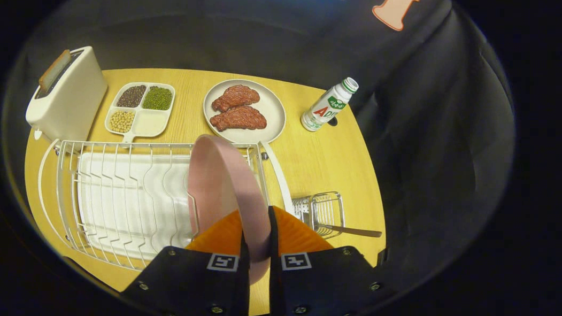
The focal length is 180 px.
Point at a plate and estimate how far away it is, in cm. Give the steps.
Pixel: (269, 106)
Edges: (203, 111), (284, 111)
Apparent size = 284 − 203 = 81 px
Actual size ≈ 20.1 cm
Depth = focal length × actual size / apparent size = 180 × 20.1 / 81 = 44.7 cm
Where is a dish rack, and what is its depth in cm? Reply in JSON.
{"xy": [126, 208], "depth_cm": 22.2}
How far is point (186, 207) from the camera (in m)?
0.271
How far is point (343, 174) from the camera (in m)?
0.438
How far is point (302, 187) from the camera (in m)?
0.376
